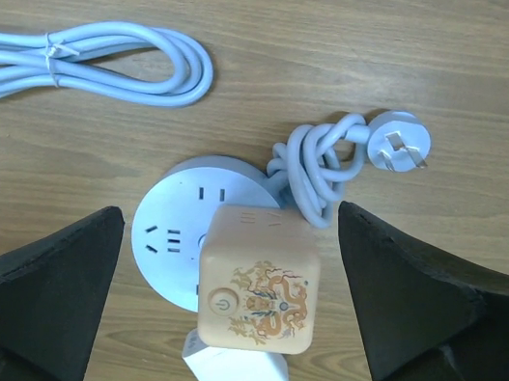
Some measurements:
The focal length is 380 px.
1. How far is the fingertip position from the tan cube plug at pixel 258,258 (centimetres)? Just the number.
3.5
